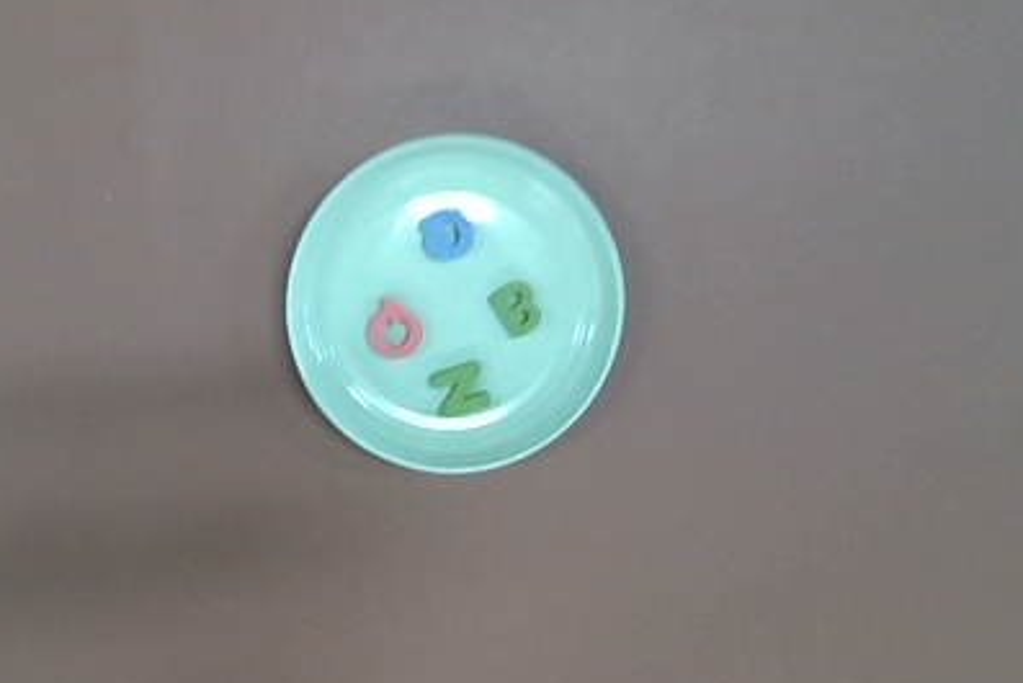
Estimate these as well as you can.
In this image, the depth of the green plate at (454, 284) is roughly 602 mm.
From the image, the width of the green plate at (454, 284) is estimated at 197 mm.
